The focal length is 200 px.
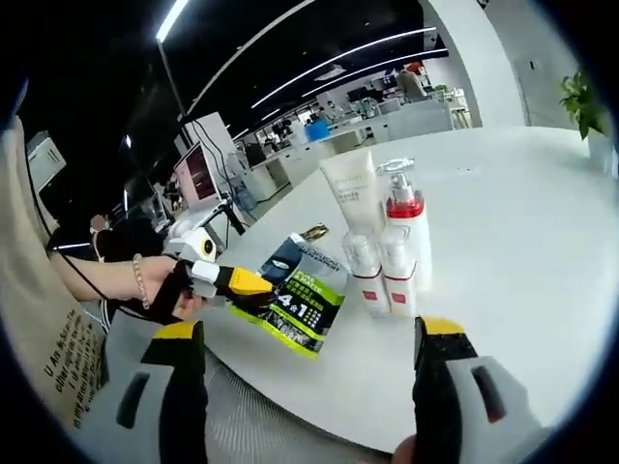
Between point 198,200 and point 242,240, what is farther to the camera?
point 198,200

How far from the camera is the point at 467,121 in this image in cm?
160.3

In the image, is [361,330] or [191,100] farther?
[191,100]

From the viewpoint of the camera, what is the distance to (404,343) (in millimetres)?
180

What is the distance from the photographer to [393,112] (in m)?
1.025

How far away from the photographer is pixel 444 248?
261mm

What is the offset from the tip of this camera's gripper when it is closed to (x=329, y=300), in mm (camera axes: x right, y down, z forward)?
(14, 28, 105)

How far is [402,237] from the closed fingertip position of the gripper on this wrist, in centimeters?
8.7

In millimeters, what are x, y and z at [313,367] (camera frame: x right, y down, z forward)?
(7, 162, 202)

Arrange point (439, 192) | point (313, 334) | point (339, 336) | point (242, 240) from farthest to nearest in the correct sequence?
point (242, 240) > point (439, 192) > point (339, 336) > point (313, 334)

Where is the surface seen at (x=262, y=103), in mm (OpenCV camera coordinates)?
(-1126, -3131, 4229)

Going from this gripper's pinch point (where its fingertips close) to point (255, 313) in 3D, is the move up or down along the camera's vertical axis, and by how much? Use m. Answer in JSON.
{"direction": "down", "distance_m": 0.036}

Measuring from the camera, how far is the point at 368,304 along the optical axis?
0.714 ft

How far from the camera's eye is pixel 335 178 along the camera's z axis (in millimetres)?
210

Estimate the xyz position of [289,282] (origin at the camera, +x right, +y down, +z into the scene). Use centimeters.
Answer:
(-2.2, 6.1, 23.2)

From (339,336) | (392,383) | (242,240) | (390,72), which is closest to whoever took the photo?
(392,383)

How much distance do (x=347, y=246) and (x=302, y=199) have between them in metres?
0.571

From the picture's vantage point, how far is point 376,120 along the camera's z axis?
7.238 feet

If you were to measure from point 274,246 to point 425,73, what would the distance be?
5280 mm

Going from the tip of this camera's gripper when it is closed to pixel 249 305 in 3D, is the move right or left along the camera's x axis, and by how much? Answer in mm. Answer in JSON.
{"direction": "left", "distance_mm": 79}

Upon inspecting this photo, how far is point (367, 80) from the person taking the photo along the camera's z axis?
12.158ft

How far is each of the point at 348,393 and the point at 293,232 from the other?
422 millimetres

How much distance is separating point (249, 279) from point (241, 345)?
14.5 cm

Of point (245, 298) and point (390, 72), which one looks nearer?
point (245, 298)

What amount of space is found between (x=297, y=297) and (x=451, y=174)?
19.35 inches

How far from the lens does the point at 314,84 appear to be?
4.195m

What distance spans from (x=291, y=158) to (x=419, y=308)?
2.976 meters
